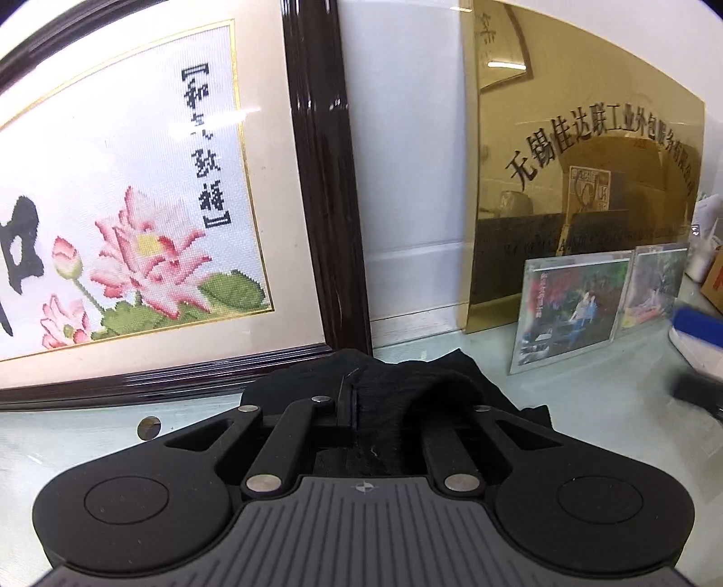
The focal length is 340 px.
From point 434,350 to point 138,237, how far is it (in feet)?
1.208

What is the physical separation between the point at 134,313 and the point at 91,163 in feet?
0.554

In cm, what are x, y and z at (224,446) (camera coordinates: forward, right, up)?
(7.4, -3.4, -3.5)

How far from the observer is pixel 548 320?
0.350m

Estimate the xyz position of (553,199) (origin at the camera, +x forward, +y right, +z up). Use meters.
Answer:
(0.354, 0.235, 0.130)

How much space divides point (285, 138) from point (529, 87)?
0.266 m

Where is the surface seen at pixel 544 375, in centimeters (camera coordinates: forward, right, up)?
(37.2, 22.8, -8.9)

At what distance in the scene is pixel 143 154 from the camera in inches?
9.56

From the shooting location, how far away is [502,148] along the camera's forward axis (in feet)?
1.024

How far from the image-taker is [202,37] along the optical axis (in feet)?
0.671

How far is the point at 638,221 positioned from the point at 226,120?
1.951 feet

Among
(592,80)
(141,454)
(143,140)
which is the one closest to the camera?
(141,454)

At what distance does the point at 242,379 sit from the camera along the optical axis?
14.03 inches

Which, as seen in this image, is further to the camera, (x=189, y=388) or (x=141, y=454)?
(x=189, y=388)

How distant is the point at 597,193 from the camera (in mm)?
360

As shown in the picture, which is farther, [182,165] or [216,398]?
[216,398]

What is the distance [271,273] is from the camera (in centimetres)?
32.2

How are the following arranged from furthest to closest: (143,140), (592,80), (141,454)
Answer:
(592,80), (143,140), (141,454)

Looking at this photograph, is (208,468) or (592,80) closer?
(208,468)

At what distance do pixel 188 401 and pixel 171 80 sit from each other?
0.357 meters

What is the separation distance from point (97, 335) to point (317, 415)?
1.181 ft

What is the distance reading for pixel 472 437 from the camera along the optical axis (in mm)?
88

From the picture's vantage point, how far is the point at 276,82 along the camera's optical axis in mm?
241
